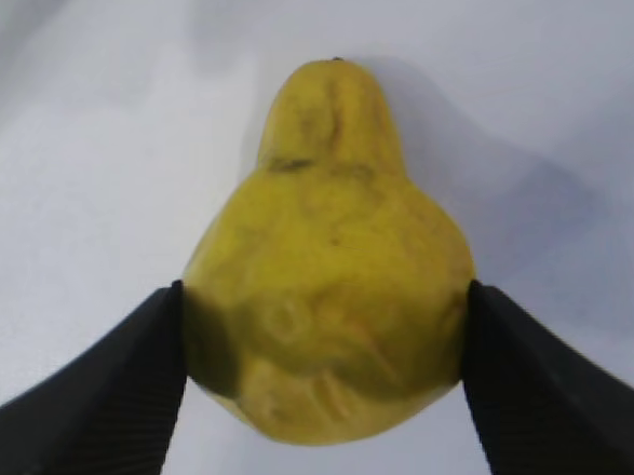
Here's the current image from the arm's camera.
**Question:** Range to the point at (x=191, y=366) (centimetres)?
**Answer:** Maybe 11 centimetres.

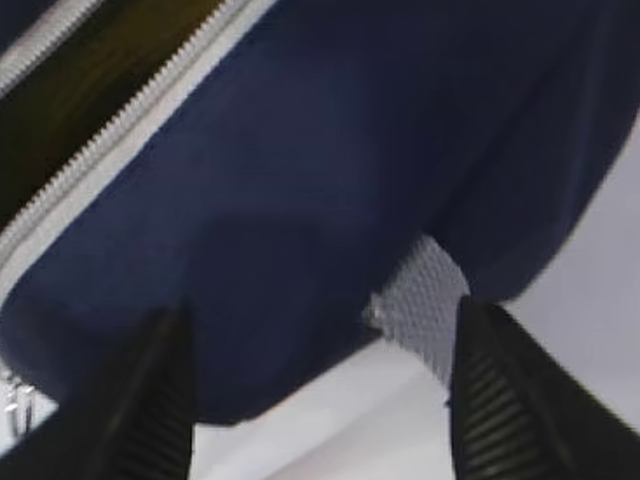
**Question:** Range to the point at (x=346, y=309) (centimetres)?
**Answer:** Maybe 16 centimetres.

